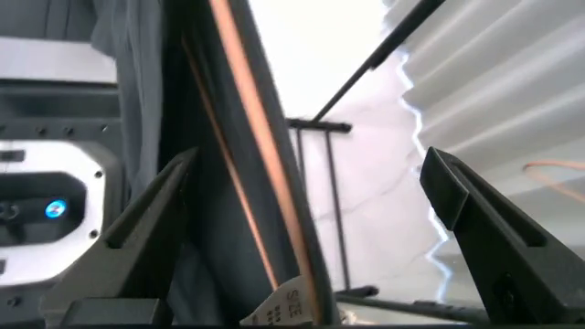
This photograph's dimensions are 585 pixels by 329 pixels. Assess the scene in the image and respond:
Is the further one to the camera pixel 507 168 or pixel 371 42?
pixel 371 42

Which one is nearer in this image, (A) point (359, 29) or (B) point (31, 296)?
(B) point (31, 296)

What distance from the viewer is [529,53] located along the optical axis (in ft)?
3.514

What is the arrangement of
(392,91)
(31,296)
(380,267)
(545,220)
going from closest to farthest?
(31,296) < (545,220) < (380,267) < (392,91)

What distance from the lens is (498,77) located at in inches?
46.35

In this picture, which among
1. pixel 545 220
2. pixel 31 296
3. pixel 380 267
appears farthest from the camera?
pixel 380 267

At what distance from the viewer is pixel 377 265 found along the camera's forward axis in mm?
1238

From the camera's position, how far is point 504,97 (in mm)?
1150

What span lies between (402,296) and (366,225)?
324mm

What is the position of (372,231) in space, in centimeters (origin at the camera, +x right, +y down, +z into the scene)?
(35.7, 29.0, 128.4)

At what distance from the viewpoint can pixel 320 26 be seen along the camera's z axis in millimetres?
1563

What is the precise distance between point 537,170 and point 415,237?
539mm

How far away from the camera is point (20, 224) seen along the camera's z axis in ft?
0.942

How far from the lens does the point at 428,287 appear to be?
129.1 cm

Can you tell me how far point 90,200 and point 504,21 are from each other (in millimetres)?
1450

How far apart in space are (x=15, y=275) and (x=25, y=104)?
17.6 cm

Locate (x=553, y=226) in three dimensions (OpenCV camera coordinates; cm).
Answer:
(88.2, 20.6, 97.8)

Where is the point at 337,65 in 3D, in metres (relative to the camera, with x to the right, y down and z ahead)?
(0.245, -0.510, 1.519)

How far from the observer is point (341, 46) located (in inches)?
61.94

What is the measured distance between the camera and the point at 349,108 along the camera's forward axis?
1456 millimetres

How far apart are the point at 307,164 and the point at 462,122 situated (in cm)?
72.4

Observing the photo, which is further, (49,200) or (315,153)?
(315,153)

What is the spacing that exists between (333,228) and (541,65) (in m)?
0.954
